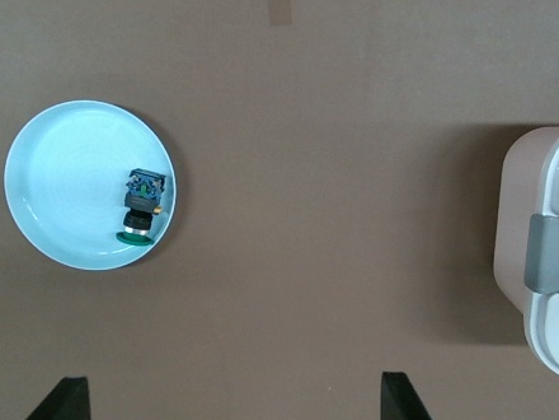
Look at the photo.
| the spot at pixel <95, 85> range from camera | 51.8 cm |
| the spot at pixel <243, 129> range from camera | 52.9 cm |
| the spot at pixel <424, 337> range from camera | 58.0 cm |
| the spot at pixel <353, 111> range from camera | 52.6 cm |
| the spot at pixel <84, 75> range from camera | 51.6 cm |
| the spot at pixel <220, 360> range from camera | 58.5 cm |
